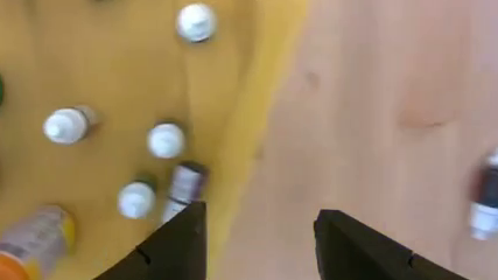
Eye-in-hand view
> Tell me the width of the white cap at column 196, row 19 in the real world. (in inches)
0.8 in
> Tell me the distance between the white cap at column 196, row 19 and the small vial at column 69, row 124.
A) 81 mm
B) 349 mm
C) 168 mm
A)
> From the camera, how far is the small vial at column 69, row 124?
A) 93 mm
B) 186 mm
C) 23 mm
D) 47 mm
B)
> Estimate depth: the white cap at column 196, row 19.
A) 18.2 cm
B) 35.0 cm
A)
